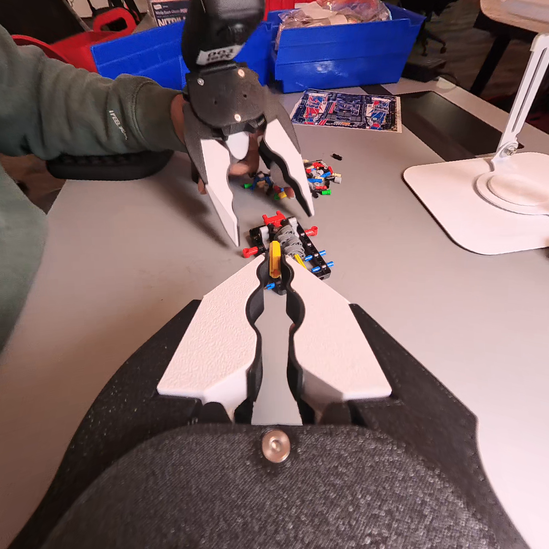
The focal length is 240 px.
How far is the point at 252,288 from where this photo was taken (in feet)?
0.335

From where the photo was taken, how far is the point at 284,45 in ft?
1.519

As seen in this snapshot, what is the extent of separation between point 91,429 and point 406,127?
1.771 ft

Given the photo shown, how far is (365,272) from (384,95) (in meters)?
0.482

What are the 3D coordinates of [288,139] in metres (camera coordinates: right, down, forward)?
(0.015, -0.139, 0.249)

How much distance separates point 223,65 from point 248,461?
0.293m

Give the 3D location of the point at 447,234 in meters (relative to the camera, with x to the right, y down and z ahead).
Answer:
(0.193, -0.044, 0.265)

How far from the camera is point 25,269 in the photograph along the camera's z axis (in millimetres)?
247

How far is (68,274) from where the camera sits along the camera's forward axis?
0.839 ft

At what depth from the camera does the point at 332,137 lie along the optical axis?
1.347 ft

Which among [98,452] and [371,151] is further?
[371,151]

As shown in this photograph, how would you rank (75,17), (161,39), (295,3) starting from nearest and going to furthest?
1. (161,39)
2. (295,3)
3. (75,17)

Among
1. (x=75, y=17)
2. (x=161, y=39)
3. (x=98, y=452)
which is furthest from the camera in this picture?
(x=75, y=17)

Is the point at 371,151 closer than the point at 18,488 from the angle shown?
No

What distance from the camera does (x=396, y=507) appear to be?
0.041m

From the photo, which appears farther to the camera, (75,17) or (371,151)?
(75,17)

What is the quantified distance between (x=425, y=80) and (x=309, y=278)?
2.277 feet

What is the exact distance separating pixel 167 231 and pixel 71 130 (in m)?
0.208

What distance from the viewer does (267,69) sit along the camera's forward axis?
1.788ft

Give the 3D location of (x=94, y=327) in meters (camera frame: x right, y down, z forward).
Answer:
(-0.162, 0.048, 0.217)

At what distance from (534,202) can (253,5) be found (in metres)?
0.346

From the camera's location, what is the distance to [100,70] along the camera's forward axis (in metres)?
0.446

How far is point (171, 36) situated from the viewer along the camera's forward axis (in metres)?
0.530
